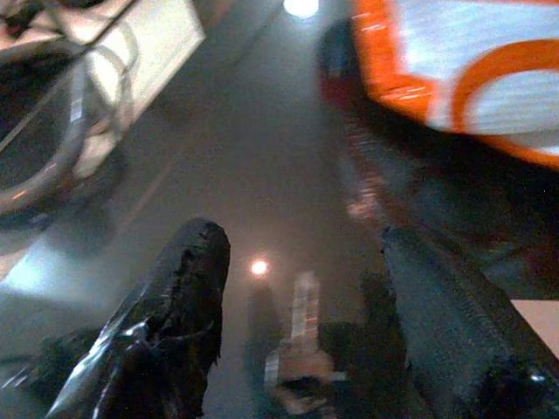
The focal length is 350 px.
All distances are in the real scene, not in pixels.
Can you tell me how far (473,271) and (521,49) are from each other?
0.060 meters

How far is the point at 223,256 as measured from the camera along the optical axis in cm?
8.9

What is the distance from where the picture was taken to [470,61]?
100 mm

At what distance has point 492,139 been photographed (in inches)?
4.40

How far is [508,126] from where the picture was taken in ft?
0.342

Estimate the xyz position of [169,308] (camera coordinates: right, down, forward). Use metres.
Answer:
(-0.019, 0.018, 0.062)

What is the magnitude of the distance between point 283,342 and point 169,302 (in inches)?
2.75

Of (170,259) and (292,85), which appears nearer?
(170,259)

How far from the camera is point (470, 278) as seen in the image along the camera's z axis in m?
0.070

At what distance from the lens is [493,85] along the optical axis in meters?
0.099

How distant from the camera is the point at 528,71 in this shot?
9.1cm

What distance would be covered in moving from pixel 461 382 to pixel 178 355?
1.97 inches

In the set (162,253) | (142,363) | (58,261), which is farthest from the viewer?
(58,261)

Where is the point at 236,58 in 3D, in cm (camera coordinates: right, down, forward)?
(-2.7, -9.2, 21.4)

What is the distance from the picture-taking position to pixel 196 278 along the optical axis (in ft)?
0.237

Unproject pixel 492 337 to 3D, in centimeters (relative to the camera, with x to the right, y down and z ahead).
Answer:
(3.5, 2.2, 5.8)

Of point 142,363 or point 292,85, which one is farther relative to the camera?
point 292,85

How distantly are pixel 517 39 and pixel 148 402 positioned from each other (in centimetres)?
11.4

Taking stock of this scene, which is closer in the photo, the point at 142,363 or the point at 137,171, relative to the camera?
the point at 142,363

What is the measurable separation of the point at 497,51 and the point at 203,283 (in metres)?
0.095

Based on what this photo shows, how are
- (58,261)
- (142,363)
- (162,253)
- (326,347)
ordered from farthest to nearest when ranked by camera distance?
(58,261) → (326,347) → (162,253) → (142,363)

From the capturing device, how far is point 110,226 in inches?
6.97

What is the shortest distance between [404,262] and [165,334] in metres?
0.055
